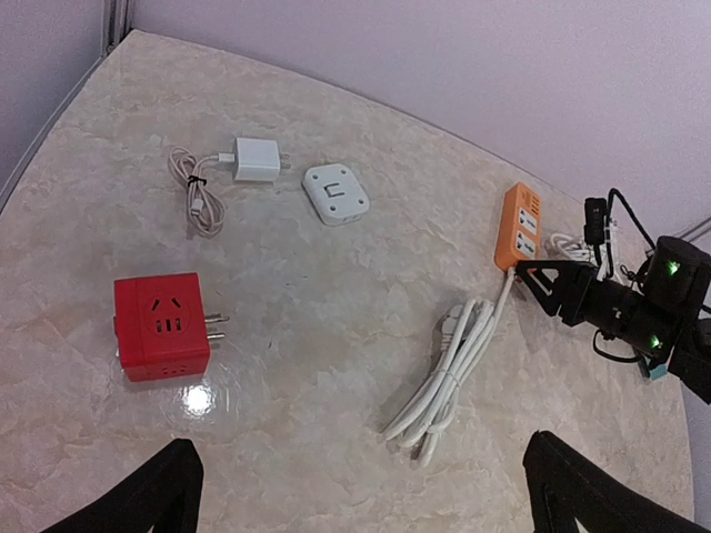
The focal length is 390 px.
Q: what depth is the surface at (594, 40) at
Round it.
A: around 16in
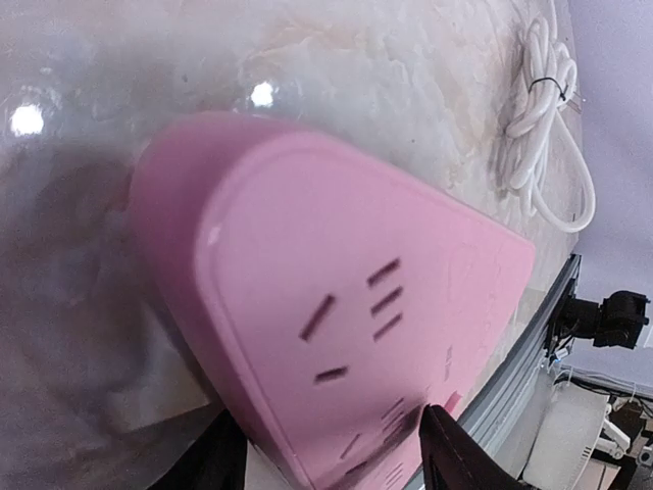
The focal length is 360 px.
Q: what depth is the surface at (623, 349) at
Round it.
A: around 23in
